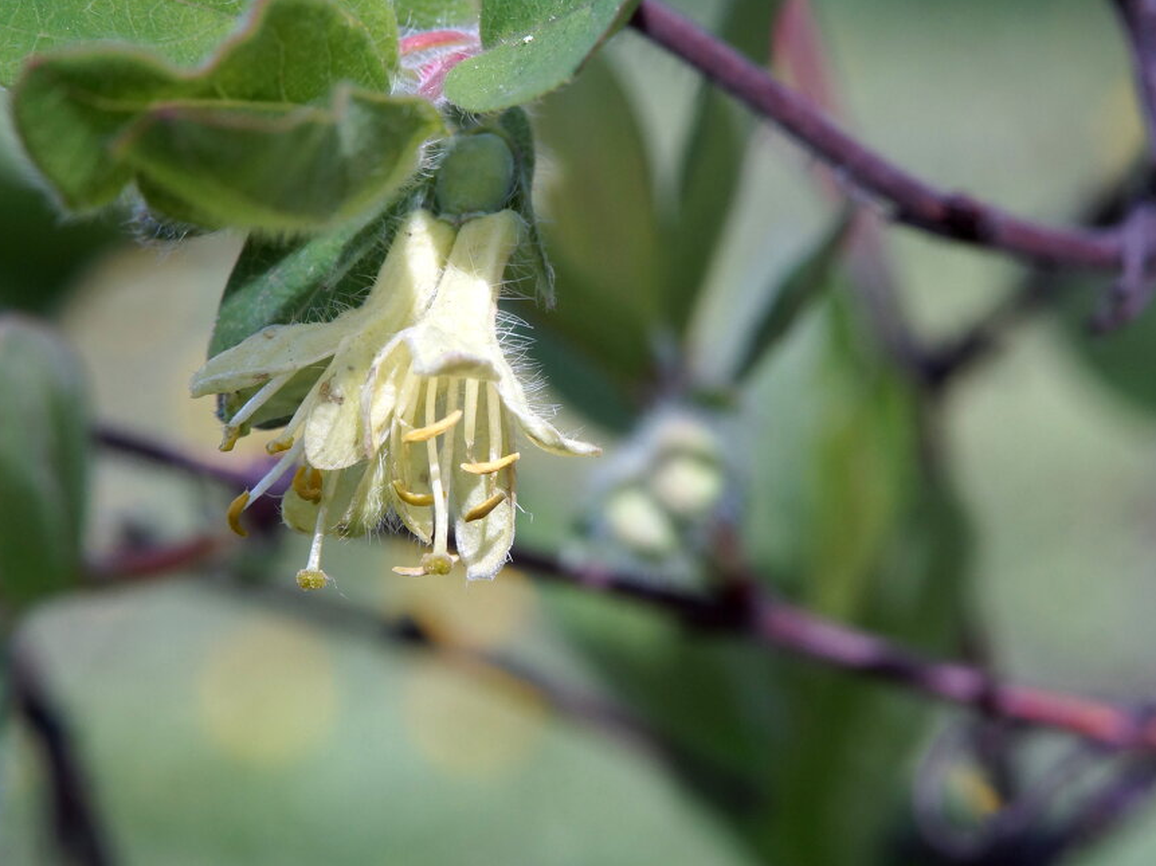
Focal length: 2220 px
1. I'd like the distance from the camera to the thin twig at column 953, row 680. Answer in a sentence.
The distance from the camera to the thin twig at column 953, row 680 is 14.9 centimetres.
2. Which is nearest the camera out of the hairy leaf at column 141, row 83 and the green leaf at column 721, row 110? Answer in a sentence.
The nearer to the camera, of the hairy leaf at column 141, row 83 and the green leaf at column 721, row 110, is the hairy leaf.
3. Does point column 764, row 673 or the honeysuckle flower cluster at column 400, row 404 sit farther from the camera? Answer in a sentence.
Comparing how far point column 764, row 673 and the honeysuckle flower cluster at column 400, row 404 are from the camera, the farther is point column 764, row 673.
